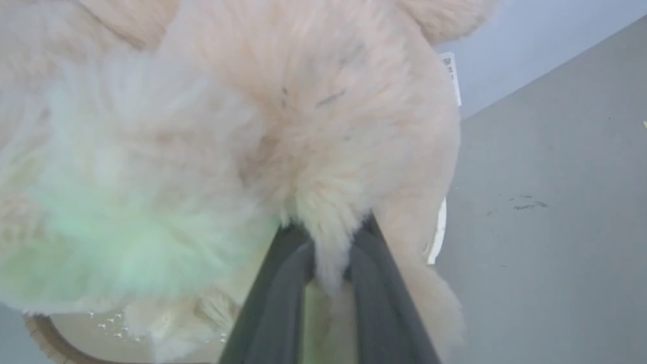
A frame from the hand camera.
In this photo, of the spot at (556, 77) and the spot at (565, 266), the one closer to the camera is the spot at (565, 266).
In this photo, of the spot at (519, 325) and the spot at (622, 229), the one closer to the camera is the spot at (519, 325).
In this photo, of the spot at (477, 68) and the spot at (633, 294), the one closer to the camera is the spot at (477, 68).
